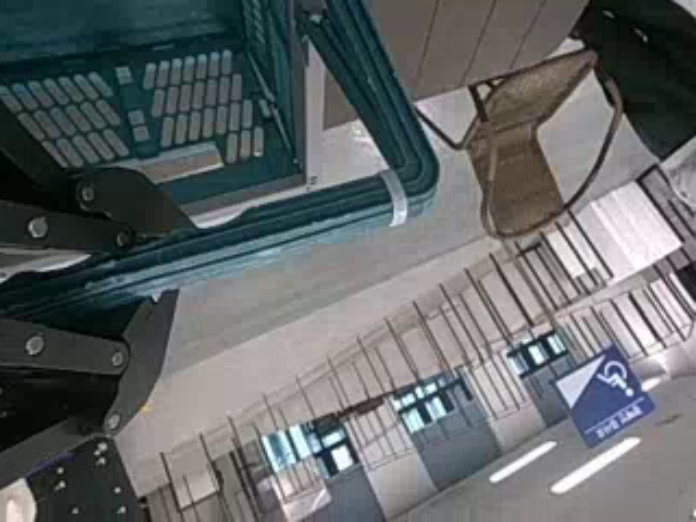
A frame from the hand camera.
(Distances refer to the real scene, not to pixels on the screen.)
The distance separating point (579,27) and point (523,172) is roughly 0.54 meters.
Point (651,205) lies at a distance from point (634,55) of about 3.98 meters.
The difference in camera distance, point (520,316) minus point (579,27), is 2.99 meters.
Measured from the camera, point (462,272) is 4.59 meters away.
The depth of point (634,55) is 1.45 meters.
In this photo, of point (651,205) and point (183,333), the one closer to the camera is point (183,333).
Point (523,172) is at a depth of 1.73 meters.
